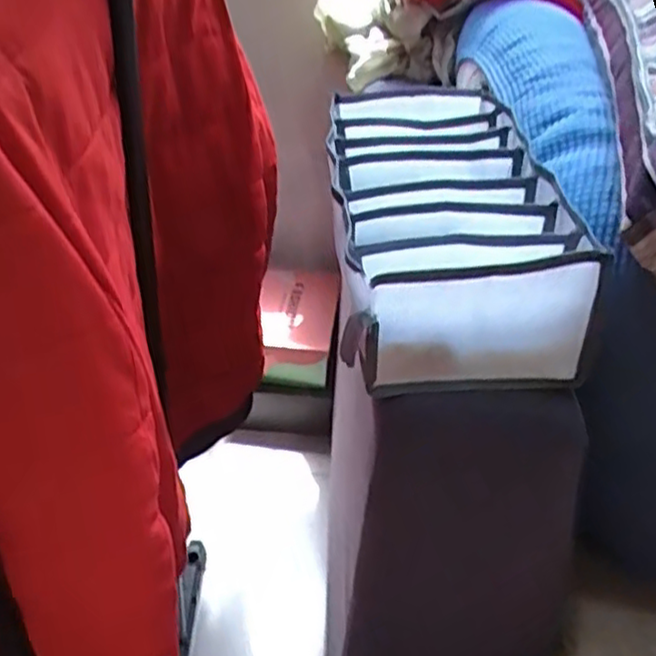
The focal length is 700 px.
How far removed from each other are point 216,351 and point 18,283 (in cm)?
51.0

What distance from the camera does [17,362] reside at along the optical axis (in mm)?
434

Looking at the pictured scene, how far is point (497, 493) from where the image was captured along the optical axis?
0.60 metres

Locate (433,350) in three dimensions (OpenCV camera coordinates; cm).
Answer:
(8.0, 1.7, 52.5)

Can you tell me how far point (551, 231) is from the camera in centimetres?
56.3

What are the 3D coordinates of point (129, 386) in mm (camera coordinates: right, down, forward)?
(-131, 39, 459)

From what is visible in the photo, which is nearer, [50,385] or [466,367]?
[50,385]

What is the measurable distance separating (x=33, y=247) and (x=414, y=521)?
397mm

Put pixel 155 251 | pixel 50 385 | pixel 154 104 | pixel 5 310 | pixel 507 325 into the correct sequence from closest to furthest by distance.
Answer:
pixel 5 310 < pixel 50 385 < pixel 507 325 < pixel 154 104 < pixel 155 251

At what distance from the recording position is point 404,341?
0.52 meters

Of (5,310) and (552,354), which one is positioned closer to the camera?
(5,310)

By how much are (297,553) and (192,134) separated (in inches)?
34.87

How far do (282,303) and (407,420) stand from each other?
3.309ft

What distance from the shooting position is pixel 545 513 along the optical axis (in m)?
0.60

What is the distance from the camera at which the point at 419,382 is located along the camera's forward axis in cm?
54.4

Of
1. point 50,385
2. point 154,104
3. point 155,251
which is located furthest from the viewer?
point 155,251

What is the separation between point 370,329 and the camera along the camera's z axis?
503 mm

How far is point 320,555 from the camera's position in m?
1.35

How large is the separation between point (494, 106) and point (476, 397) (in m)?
0.37

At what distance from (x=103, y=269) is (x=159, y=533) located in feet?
0.64

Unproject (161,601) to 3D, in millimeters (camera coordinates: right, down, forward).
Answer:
(-126, 207, 527)

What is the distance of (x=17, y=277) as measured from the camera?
1.256 ft

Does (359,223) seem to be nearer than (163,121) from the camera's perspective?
Yes
